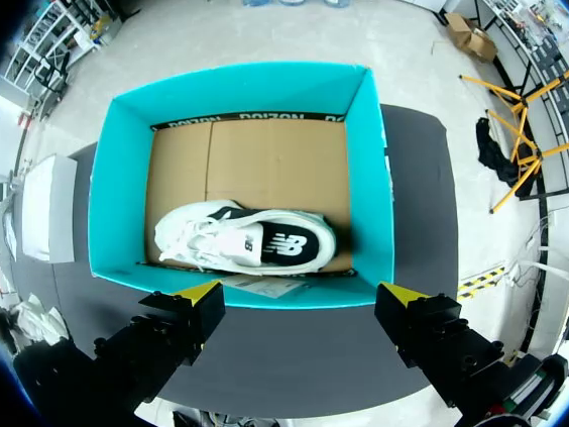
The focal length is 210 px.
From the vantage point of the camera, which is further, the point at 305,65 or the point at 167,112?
the point at 167,112

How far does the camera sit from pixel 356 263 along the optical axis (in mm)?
317

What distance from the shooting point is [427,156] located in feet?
1.152

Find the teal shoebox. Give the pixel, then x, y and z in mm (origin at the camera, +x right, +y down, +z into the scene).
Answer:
(370, 174), at (108, -50, 251)

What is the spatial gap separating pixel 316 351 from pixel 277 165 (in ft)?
1.155

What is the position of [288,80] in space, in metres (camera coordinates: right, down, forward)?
(0.002, -0.189, 0.262)

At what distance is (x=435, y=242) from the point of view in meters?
0.342

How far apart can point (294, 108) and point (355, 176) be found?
0.507 feet

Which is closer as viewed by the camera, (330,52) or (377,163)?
(377,163)

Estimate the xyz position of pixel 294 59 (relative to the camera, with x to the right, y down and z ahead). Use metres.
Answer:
(0.045, -1.078, 1.214)

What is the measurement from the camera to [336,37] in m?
1.213

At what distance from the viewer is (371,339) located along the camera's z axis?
337 mm

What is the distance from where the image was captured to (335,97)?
29.6cm

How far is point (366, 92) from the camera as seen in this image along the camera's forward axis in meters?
0.234

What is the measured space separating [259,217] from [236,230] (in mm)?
35

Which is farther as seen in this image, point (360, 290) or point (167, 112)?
point (167, 112)

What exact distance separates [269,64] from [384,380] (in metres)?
0.620

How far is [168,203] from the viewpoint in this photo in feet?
1.200
